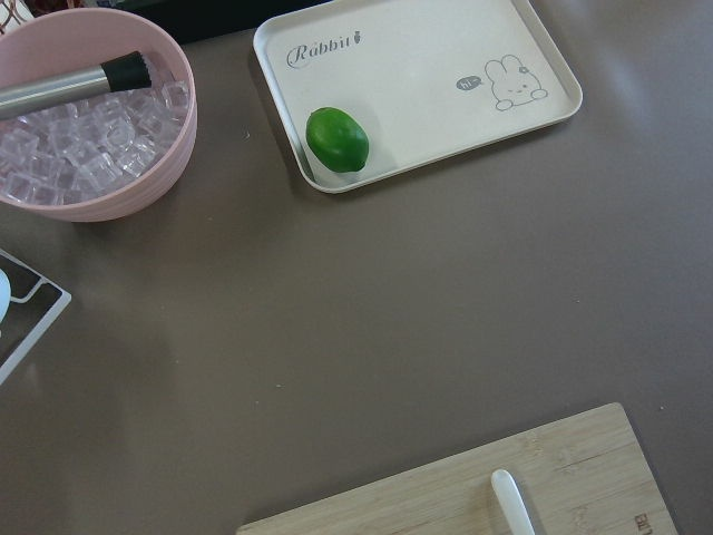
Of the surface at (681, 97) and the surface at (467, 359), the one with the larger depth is the surface at (681, 97).
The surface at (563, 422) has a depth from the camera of 42.7 cm.
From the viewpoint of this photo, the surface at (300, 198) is 50.5 cm away.
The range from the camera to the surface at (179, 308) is 46.6 cm.
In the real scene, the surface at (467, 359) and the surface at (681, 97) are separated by 37.8 cm, point to point.
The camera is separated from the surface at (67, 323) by 45.9 cm.
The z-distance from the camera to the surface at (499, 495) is 39.9 cm.
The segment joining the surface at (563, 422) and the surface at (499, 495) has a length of 8.2 cm.
